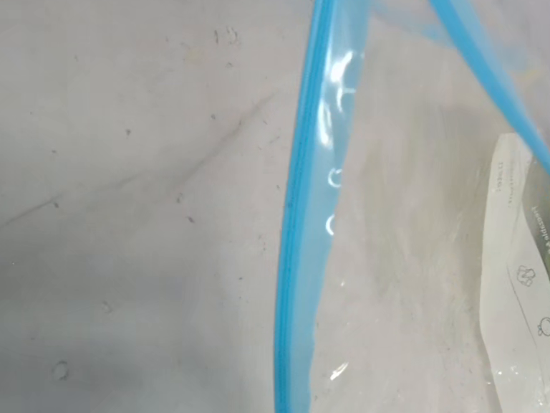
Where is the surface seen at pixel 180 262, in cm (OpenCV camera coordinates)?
(-2.6, 1.6, 14.5)

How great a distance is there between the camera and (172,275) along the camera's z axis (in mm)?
143

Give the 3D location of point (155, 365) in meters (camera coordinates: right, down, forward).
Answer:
(-0.032, 0.041, 0.135)

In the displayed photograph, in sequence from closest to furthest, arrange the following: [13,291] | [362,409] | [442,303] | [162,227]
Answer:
[13,291] → [162,227] → [362,409] → [442,303]

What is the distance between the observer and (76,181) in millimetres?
135

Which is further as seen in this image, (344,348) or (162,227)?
(344,348)

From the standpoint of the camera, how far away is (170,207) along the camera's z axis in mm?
147

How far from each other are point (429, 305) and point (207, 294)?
101mm

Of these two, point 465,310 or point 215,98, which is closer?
point 215,98

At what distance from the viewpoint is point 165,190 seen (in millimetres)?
147

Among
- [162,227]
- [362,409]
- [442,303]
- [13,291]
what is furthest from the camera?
[442,303]

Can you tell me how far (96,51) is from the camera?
0.478ft

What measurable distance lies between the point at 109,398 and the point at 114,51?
0.289ft

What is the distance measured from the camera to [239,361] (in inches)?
5.83

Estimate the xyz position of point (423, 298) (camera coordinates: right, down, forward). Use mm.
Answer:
(64, 37, 197)

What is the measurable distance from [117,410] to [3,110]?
7.3 cm

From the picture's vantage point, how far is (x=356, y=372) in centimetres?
17.1

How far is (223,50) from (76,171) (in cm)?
6.3

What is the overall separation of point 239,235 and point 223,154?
0.97 inches

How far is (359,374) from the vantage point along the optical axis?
0.171 m

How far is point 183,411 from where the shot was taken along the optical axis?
0.446ft

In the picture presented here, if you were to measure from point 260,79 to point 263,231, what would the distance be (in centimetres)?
5.0
